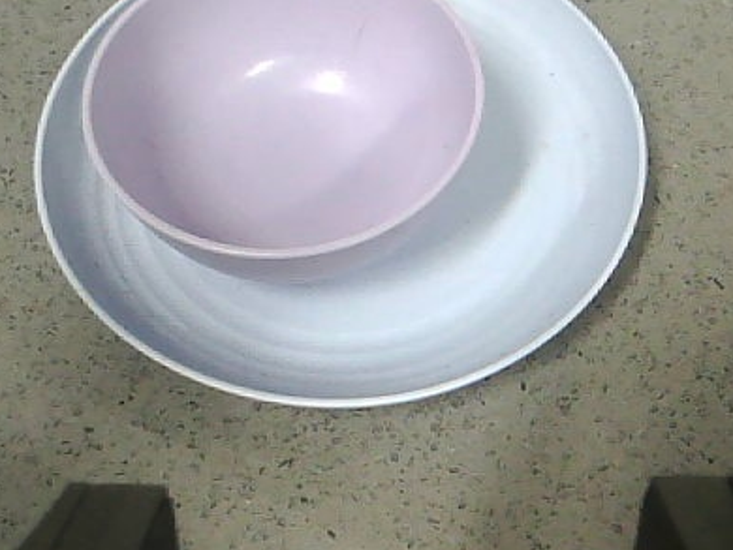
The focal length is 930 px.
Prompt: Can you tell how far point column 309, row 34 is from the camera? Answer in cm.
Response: 37.3 centimeters

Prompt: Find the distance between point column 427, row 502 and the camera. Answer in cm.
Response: 30.6 centimeters

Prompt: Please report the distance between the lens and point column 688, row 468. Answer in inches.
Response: 12.2 inches

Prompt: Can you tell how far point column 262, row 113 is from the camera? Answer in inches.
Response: 14.9 inches

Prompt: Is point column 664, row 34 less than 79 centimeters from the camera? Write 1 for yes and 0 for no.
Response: 1

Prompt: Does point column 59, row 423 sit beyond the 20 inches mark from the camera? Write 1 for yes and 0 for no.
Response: 0

